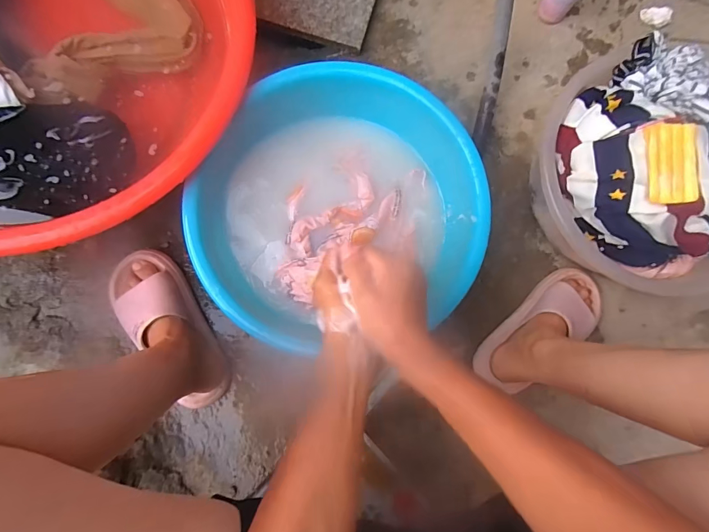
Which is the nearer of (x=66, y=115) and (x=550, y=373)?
(x=550, y=373)

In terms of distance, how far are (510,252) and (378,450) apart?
0.395 metres

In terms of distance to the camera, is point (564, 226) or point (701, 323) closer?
point (564, 226)

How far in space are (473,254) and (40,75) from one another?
698 mm

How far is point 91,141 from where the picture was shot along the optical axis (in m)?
0.552

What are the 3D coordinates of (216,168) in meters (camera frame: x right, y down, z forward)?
(-0.192, -0.136, 0.543)

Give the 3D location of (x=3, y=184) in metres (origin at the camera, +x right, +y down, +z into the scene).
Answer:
(-0.480, -0.111, 0.534)

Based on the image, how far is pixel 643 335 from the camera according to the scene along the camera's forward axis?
69.4 centimetres

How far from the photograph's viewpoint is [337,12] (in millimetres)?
697

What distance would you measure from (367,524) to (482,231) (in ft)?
1.503

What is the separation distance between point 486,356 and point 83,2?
87.3cm

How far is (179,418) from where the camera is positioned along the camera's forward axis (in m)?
0.597

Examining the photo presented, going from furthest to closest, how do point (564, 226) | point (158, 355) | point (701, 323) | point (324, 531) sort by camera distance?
1. point (701, 323)
2. point (564, 226)
3. point (158, 355)
4. point (324, 531)

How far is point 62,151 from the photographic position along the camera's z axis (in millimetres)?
547

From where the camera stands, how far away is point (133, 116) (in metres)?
0.591

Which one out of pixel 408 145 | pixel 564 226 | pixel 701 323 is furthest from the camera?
pixel 701 323

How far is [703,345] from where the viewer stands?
2.285 feet

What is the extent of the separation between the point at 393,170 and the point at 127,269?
435 millimetres

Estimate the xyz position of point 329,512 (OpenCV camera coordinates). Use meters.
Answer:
(-0.019, 0.183, 0.290)

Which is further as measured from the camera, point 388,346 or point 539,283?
point 539,283

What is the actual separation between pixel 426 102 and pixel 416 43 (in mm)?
246

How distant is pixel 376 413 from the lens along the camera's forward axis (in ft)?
2.057

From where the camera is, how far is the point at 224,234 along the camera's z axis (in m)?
0.566
